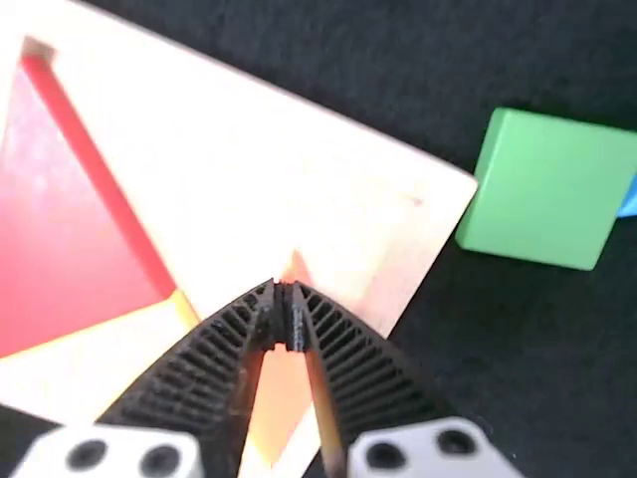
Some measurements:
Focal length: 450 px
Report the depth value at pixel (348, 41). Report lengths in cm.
10.8
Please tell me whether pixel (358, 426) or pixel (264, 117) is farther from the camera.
pixel (264, 117)
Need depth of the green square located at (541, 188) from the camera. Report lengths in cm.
11.1
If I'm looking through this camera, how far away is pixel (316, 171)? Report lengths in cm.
11.8
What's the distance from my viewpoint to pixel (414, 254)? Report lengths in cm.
12.0
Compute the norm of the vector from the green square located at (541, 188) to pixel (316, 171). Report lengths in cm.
5.6
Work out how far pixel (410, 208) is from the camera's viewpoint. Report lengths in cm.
12.0
